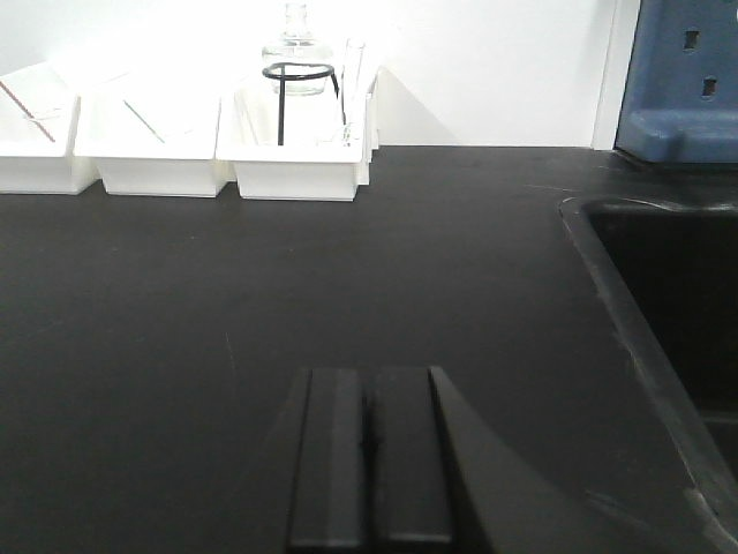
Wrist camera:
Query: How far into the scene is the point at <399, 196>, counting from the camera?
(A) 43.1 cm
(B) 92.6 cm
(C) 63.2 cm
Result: C
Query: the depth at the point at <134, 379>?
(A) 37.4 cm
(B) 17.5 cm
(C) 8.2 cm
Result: A
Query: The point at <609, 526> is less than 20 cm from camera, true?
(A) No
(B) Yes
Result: B
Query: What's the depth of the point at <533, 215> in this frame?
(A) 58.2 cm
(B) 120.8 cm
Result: A
